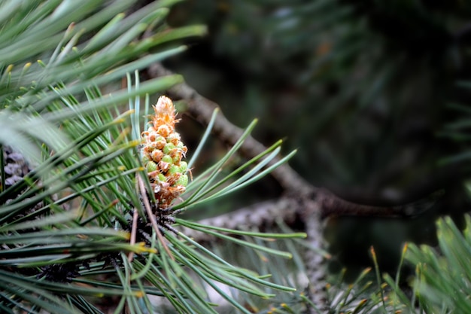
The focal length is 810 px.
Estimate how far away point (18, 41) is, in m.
0.228
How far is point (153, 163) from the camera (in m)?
0.252
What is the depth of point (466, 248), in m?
0.266
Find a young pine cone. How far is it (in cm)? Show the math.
Pixel: (165, 154)
Opposite edges: (160, 97), (168, 205)
Size in pixels = √((168 − 160)² + (205 − 97)²) = 108 px
Real size ≈ 3.4 cm
Depth = focal length × real size / size in pixels = 810 × 3.4 / 108 = 25.5 cm
